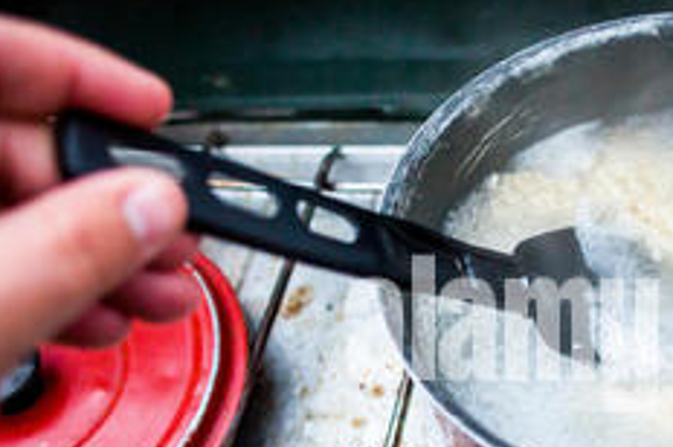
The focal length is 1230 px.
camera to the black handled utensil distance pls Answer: Approx. 12 inches.
